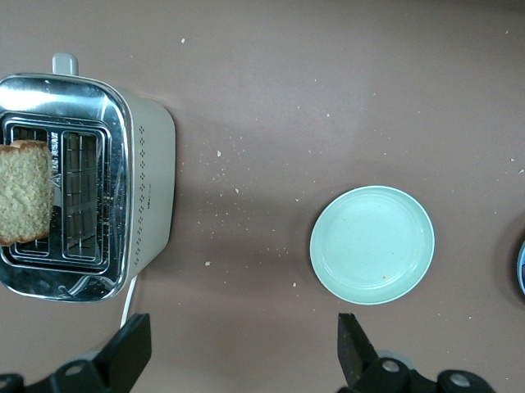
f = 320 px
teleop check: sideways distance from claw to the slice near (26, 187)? Left: 0.237 metres
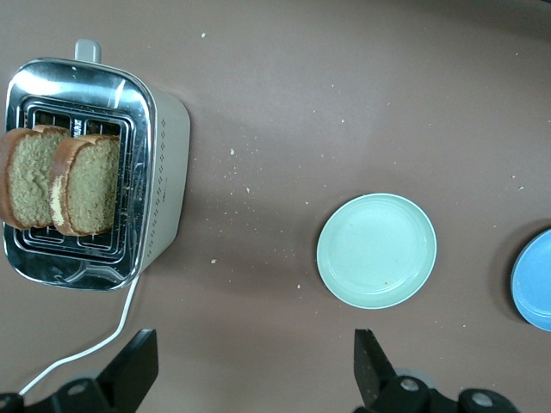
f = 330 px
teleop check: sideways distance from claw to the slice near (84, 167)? Left: 0.181 metres
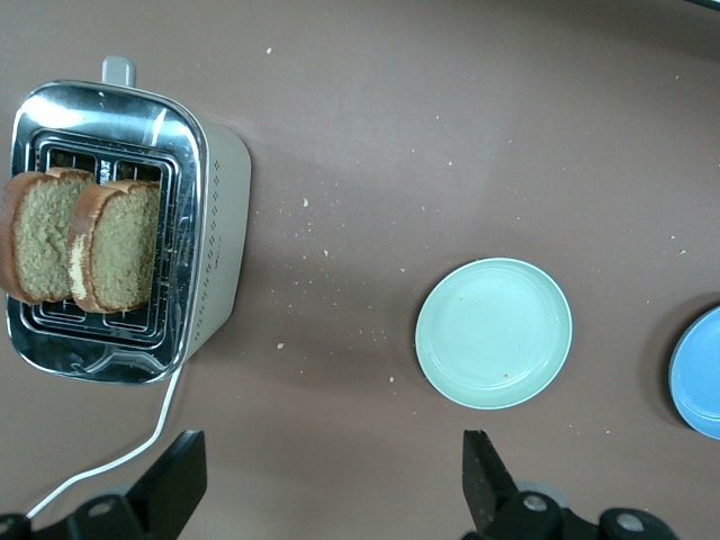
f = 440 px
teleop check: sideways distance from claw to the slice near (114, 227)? Left: 0.178 metres
